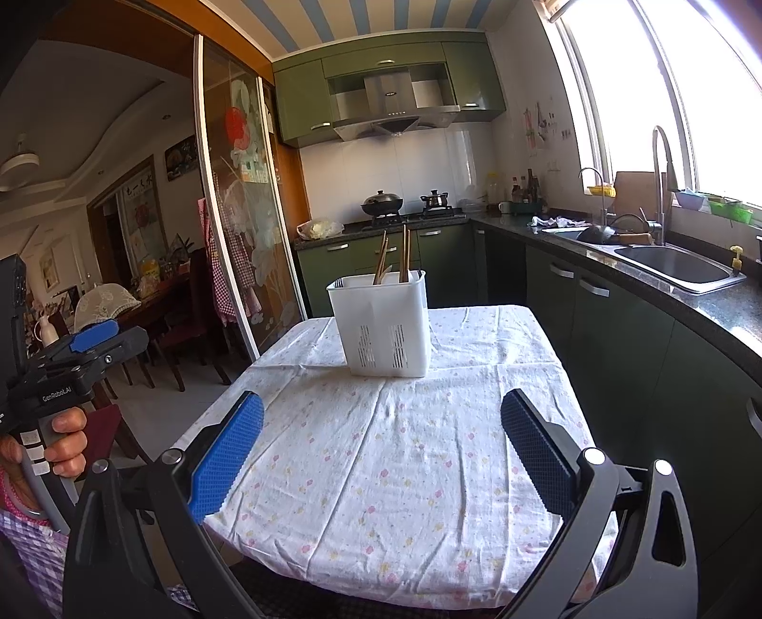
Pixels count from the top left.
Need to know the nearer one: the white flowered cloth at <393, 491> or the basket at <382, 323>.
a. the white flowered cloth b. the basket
a
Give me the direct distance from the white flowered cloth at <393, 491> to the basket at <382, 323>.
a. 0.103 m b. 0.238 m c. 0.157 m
b
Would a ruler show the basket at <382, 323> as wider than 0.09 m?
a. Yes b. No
a
